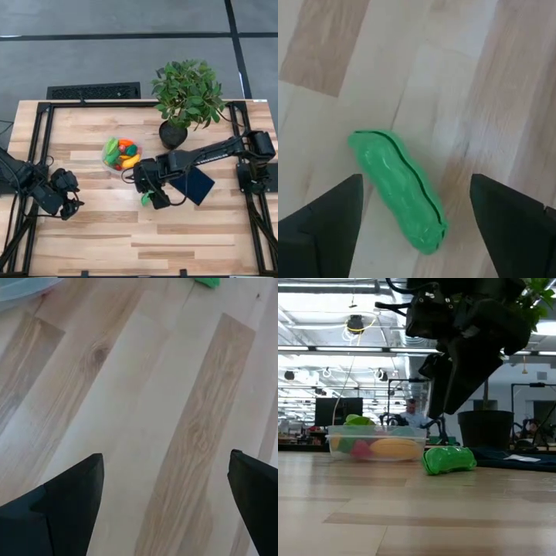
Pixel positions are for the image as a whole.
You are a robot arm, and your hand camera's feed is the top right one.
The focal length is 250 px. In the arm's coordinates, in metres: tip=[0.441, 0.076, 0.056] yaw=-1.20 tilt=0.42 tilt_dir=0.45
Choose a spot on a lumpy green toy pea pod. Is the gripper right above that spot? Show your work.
Lumpy green toy pea pod: pixel (397, 189)
Spot straight below the gripper: (414, 175)
Offset right in the image: about -0.011 m
Offset up in the image: about -0.009 m
Image right, in the arm's axes = (cos(yaw), sin(yaw)) = (cos(-1.20), sin(-1.20)) = (0.362, -0.932)
Image up, in the arm's axes = (-sin(yaw), cos(yaw)) = (0.932, 0.362)
Move = offset right * image right + offset up * image up = -0.011 * (0.362, -0.932) + (-0.009) * (0.932, 0.362) = (-0.012, 0.007) m
Target = tip + move = (0.441, 0.076) + (-0.012, 0.007) = (0.429, 0.083) m
Distance to move = sqrt((-0.012)^2 + 0.007^2) = 0.014 m
Lined up (within 0.02 m)? 0.014 < 0.02, so yes
